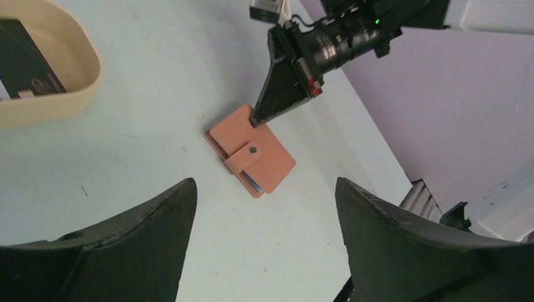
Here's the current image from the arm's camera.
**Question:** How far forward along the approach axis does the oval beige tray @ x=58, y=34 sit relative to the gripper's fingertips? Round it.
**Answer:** 6 in

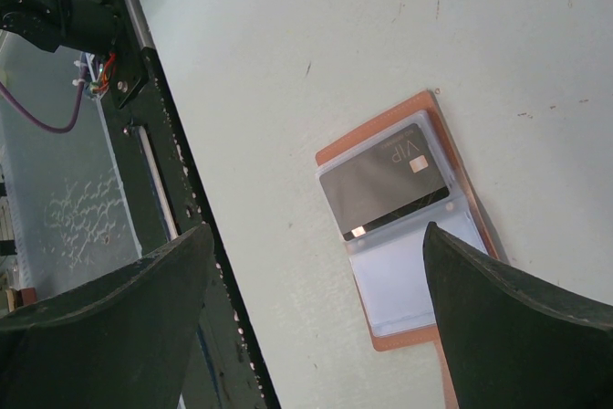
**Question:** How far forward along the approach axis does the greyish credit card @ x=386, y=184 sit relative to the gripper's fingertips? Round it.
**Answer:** 4 in

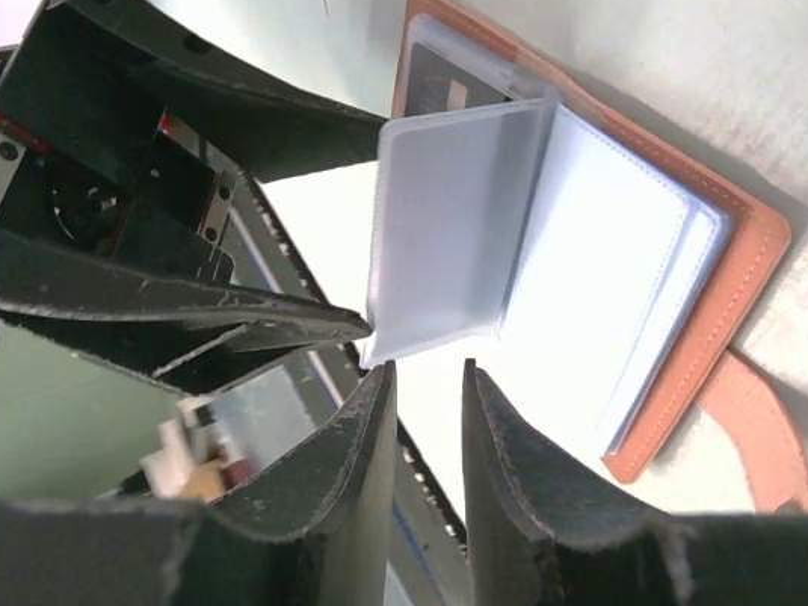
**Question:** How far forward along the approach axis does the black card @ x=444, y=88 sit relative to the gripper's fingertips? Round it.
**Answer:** 4 in

